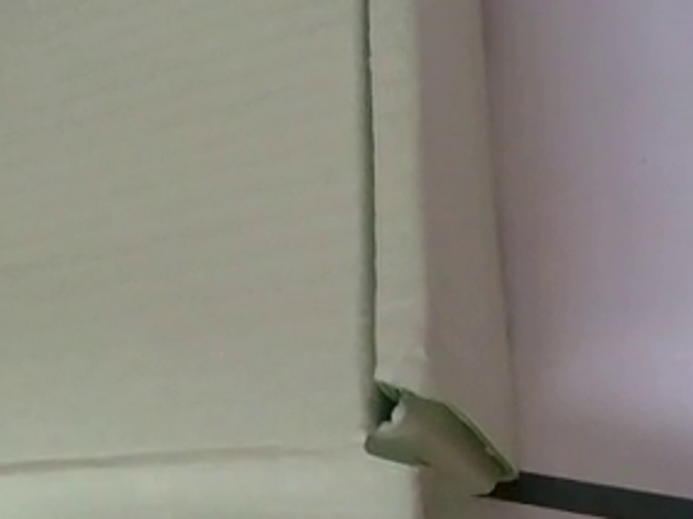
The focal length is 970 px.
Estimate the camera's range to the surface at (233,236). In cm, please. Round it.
10cm
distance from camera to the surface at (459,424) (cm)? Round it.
10cm
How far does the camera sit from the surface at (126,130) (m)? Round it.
0.12m
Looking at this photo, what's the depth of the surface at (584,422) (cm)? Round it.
12cm
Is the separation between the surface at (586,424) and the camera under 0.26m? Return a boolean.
true
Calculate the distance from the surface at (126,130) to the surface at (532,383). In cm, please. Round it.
6cm
